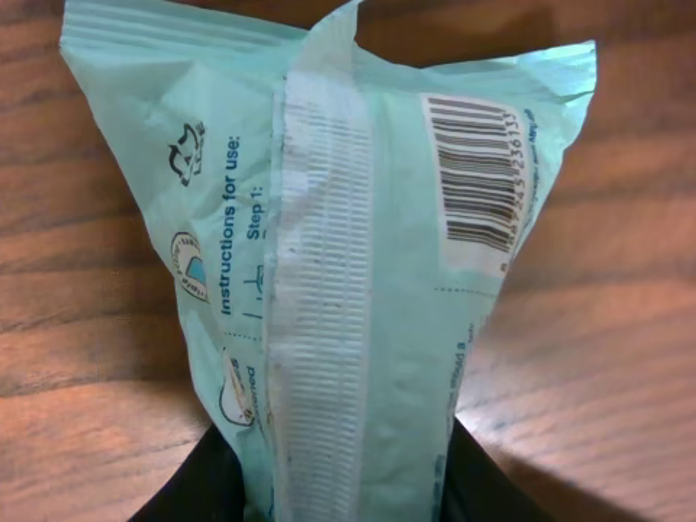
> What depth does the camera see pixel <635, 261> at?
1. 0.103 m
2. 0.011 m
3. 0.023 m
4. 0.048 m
1
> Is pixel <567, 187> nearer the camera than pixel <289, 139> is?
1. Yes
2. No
2
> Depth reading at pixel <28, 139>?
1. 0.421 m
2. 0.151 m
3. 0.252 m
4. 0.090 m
4
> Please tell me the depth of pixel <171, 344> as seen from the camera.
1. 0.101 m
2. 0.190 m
1
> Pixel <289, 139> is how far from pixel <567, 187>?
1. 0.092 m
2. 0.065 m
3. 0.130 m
2
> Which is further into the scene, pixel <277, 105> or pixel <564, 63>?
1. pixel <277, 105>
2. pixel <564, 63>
2
